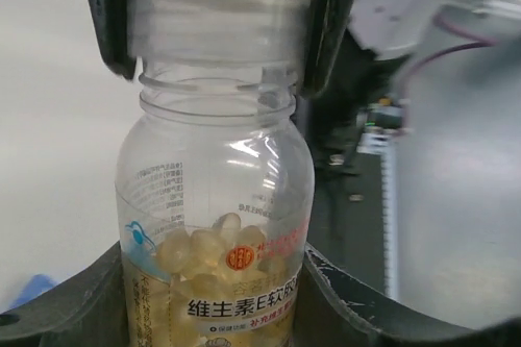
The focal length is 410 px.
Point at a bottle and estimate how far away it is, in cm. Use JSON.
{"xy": [215, 180], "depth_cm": 9.1}
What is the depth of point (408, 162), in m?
0.548
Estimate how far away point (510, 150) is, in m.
0.579
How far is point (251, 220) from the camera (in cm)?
9.4
